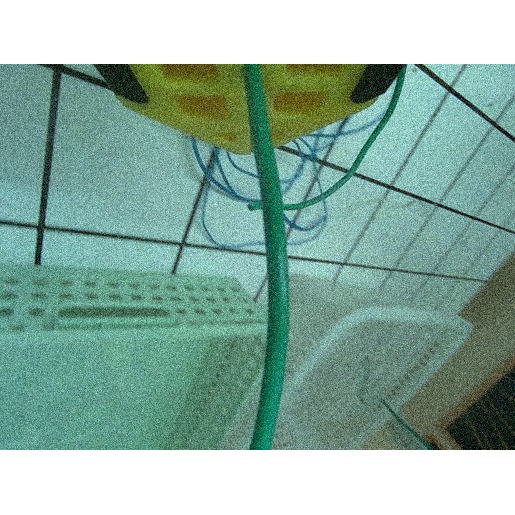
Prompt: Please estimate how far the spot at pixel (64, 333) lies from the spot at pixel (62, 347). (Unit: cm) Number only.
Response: 12.7

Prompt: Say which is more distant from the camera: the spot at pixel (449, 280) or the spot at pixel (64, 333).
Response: spot at pixel (449, 280)

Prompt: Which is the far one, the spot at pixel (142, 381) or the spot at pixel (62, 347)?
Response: spot at pixel (142, 381)

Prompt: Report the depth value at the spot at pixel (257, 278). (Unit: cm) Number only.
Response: 32.8

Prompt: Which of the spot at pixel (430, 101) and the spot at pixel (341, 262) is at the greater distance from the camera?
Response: spot at pixel (341, 262)

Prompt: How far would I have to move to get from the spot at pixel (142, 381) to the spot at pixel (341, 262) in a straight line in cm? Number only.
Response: 25.9

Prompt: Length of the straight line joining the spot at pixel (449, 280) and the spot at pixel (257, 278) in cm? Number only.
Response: 37.8

